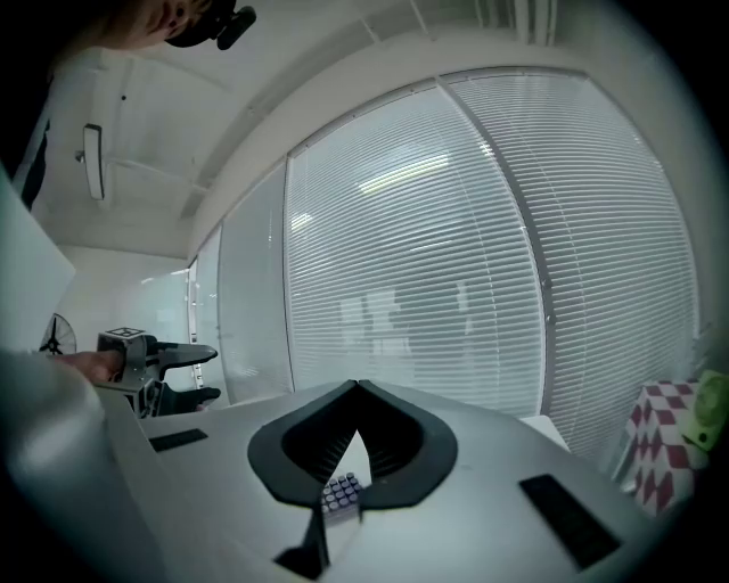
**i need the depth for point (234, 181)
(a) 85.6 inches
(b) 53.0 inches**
(b)

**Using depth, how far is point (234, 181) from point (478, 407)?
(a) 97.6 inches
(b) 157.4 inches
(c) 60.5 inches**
(a)

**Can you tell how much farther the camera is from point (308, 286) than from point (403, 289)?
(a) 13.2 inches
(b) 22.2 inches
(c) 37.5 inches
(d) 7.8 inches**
(d)

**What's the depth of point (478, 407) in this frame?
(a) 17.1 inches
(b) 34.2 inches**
(a)

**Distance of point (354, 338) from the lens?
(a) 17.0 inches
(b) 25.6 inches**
(b)

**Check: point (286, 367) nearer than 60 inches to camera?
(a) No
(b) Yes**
(b)

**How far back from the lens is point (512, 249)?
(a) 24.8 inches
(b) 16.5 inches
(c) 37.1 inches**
(b)

